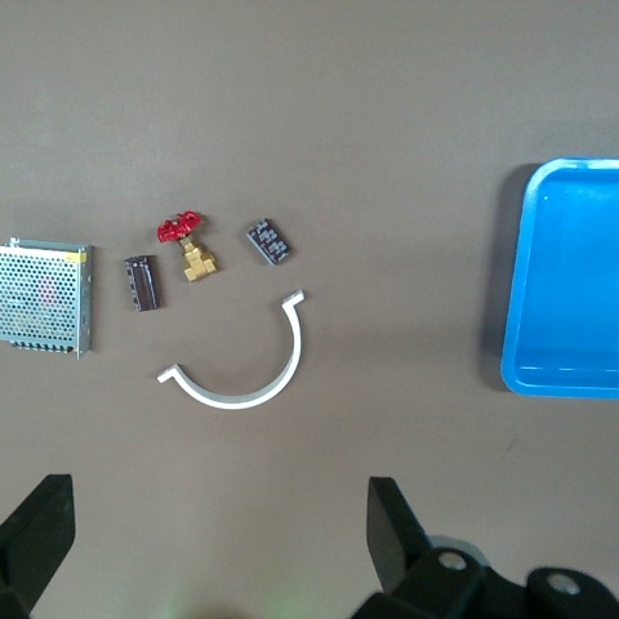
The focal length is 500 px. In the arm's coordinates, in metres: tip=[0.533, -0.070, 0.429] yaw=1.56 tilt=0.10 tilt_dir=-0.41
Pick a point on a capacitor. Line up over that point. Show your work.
Capacitor: pixel (143, 283)
Going straight down, the gripper lands at: (256, 302)
Offset right in the picture: about -0.128 m
Offset up in the picture: about 0.029 m
Picture right, in the arm's axes = (cos(yaw), sin(yaw)) = (cos(1.56), sin(1.56)) = (0.011, 1.000)
Picture up, in the arm's axes = (-sin(yaw), cos(yaw)) = (-1.000, 0.011)
Move = offset right * picture right + offset up * picture up = -0.128 * (0.011, 1.000) + 0.029 * (-1.000, 0.011) = (-0.030, -0.128) m
New position = tip + move = (0.533, -0.070) + (-0.030, -0.128) = (0.503, -0.198) m
Distance to move = sqrt((-0.030)^2 + (-0.128)^2) = 0.131 m
Lined up already (within 0.02 m)? 0.131 >= 0.02, so no
